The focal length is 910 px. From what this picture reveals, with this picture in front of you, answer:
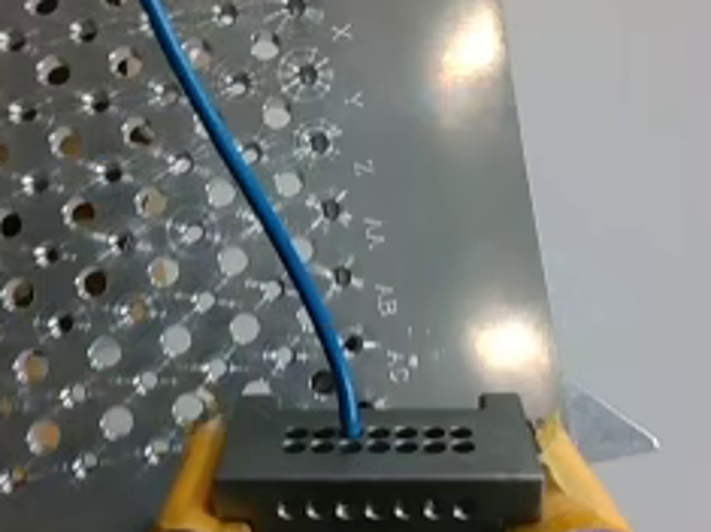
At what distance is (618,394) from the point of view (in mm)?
295

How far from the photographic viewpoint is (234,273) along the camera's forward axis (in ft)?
0.87

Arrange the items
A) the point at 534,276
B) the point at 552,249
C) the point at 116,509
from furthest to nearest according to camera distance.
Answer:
1. the point at 552,249
2. the point at 534,276
3. the point at 116,509

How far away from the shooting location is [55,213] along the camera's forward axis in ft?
0.85

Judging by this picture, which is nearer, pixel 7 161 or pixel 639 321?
pixel 7 161

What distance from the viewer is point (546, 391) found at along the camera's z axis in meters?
0.27

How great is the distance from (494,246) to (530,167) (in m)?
0.04

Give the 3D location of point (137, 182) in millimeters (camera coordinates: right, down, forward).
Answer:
(-62, -24, 263)

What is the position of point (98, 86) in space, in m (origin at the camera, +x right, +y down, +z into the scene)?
(-0.073, -0.051, 0.264)

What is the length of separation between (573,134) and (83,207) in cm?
15.6

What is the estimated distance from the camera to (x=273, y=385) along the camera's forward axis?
263 millimetres

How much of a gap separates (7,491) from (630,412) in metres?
0.19

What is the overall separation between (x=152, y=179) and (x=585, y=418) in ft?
0.51

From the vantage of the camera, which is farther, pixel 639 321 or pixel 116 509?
pixel 639 321

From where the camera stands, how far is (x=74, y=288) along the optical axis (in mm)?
258

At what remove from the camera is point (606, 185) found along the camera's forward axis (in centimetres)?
30.1

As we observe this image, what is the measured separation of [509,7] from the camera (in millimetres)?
298
